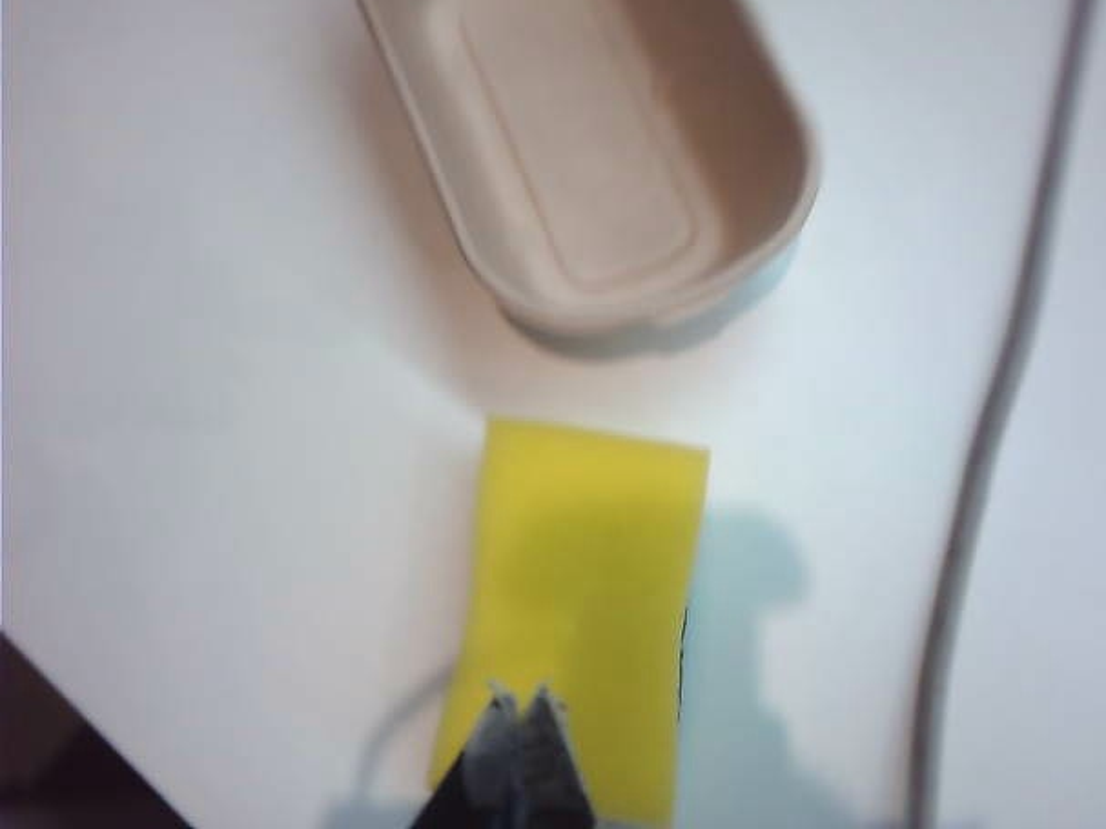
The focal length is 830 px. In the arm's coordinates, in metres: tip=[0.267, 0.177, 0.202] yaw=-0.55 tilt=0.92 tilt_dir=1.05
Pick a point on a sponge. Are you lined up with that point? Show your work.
Sponge: at (589, 518)
Going straight down, the gripper lands at: (586, 708)
Offset right in the image ≈ 0.000 m
Offset up in the image ≈ 0.052 m
Image right, in the arm's axes = (cos(yaw), sin(yaw)) = (cos(-0.55), sin(-0.55)) = (0.853, -0.523)
Image up, in the arm's axes = (-sin(yaw), cos(yaw)) = (0.523, 0.853)
Move = offset right × image right + offset up × image up = 0.000 × (0.853, -0.523) + 0.052 × (0.523, 0.853) = (0.027, 0.044) m
New position = tip + move = (0.267, 0.177) + (0.027, 0.044) = (0.294, 0.221) m
Distance to move = √(0.027² + 0.044²) = 0.052 m
Lined up (within 0.02 m)? 0.052 ≥ 0.02, so no
